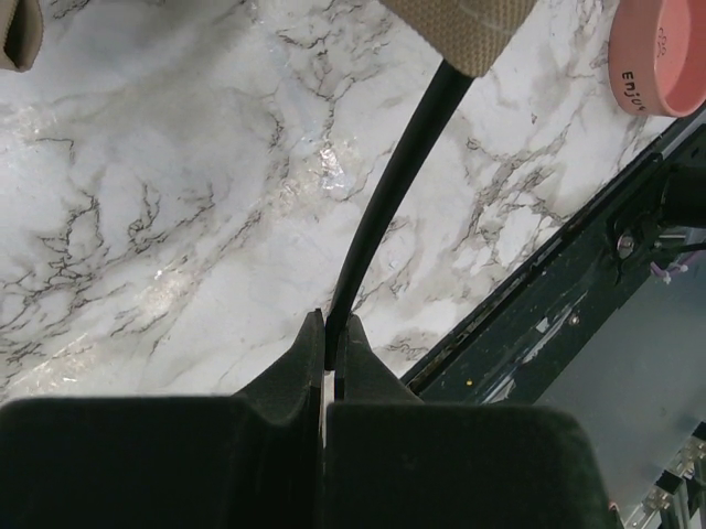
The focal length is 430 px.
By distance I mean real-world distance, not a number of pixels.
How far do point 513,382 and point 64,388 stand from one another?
36.1cm

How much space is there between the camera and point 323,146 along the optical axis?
0.260 m

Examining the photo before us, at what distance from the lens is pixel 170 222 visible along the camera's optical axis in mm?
227

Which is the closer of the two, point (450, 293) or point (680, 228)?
point (450, 293)

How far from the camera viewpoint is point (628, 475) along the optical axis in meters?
0.606

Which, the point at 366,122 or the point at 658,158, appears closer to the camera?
the point at 366,122

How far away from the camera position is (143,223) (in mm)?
220

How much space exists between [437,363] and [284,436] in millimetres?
325

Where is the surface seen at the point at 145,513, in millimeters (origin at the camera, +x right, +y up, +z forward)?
(-14, -17, 29)

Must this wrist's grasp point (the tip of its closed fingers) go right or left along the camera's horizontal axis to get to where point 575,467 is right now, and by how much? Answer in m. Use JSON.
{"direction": "right", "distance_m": 0.022}

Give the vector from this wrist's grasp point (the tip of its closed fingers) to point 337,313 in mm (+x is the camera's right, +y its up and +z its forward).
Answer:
(1, 6, -24)

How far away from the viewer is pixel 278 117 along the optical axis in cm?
24.2

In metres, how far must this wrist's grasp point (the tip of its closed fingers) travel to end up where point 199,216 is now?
0.125

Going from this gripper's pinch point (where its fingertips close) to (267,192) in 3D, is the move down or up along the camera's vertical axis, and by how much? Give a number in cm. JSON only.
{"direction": "up", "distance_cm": 6.3}

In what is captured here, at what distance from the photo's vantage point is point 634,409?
56.7cm

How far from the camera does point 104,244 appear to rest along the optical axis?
213 millimetres

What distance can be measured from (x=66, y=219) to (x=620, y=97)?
44.1 cm

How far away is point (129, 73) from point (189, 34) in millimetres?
35

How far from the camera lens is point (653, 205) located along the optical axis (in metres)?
0.454

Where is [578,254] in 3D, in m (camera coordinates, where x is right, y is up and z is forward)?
(0.219, 0.015, 0.422)

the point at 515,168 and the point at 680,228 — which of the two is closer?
the point at 515,168

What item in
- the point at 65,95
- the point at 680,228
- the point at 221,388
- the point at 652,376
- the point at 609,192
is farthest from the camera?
the point at 652,376

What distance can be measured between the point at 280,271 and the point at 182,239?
0.198 ft

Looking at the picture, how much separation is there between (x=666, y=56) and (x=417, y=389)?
15.32 inches

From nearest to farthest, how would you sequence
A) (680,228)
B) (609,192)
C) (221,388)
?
(221,388) < (609,192) < (680,228)

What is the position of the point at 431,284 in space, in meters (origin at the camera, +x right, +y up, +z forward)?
(0.058, -0.012, 0.332)

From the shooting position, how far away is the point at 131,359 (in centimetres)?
23.3
